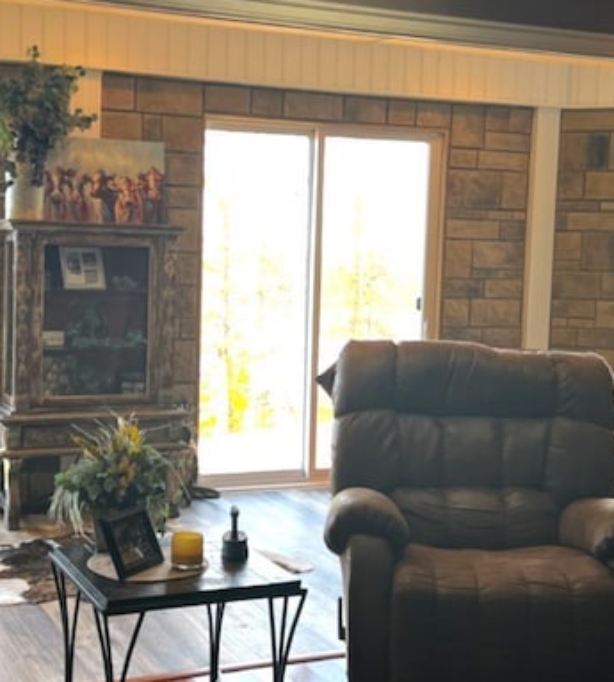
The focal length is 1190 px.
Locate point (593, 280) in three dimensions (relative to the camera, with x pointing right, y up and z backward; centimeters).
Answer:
(174, 36, -746)

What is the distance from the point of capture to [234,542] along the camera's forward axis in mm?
3084

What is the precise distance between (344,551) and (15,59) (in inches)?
150

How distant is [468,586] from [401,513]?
1.63ft

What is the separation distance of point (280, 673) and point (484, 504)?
3.32 feet

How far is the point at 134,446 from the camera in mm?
3171

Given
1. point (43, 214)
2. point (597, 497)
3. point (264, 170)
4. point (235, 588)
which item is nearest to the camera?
point (235, 588)

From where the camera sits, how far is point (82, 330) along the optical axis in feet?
19.9

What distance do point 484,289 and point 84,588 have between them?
193 inches

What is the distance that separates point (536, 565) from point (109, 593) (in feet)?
3.81

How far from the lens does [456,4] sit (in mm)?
4111

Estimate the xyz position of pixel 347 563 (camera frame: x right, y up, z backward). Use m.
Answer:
(0.11, -0.60, -3.22)

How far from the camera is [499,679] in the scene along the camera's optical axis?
306 centimetres

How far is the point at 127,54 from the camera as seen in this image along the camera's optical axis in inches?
250

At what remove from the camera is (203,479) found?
683 centimetres

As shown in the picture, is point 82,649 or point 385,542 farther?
point 82,649

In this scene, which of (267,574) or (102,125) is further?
(102,125)

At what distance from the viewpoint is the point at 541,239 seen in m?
7.51

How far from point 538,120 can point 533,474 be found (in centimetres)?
411

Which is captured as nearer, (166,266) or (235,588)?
(235,588)

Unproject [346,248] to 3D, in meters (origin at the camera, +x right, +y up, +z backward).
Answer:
(0.23, 0.54, -7.17)

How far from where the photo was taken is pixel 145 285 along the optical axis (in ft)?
20.3

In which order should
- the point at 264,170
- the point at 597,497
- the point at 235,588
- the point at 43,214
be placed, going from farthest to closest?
the point at 264,170 → the point at 43,214 → the point at 597,497 → the point at 235,588
